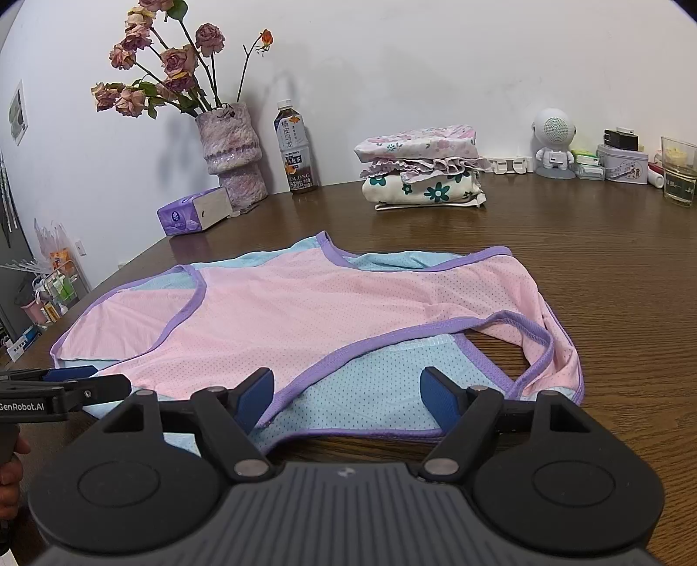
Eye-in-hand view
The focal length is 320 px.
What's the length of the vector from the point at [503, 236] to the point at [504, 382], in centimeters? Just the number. 21.0
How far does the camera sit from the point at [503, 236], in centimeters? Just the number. 32.0
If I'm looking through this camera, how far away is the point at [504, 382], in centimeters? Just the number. 16.2
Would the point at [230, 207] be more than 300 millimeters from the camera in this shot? yes
